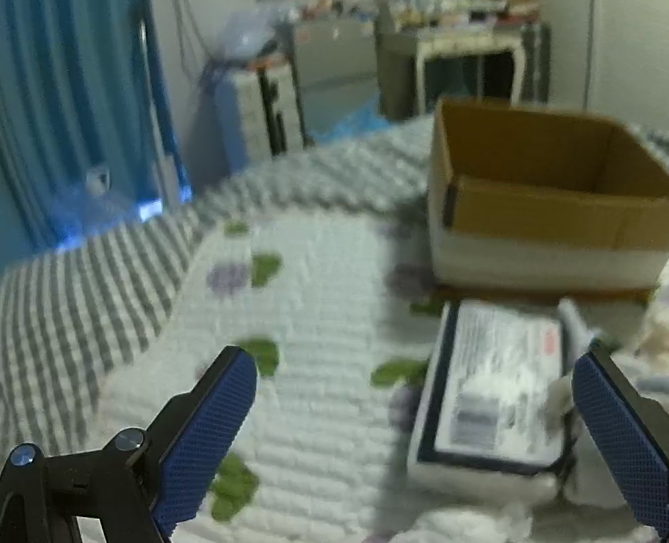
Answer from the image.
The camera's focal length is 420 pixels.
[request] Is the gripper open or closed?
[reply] The gripper is open.
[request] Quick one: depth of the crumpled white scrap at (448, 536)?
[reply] 173 millimetres
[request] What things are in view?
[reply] Boxes, a quilted bed cover, a blue curtain, a table, crumpled white material
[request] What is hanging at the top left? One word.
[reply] Curtain
